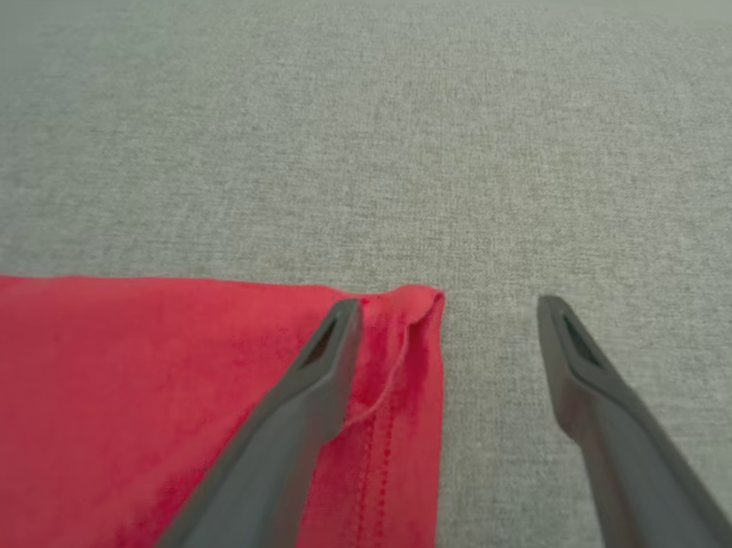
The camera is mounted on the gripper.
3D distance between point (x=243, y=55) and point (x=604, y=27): 6.5 inches
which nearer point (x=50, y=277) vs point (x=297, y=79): Point (x=50, y=277)
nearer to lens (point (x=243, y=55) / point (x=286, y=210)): Point (x=286, y=210)
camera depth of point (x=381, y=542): 3.7 inches
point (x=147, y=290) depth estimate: 5.0 inches
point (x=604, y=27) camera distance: 7.6 inches
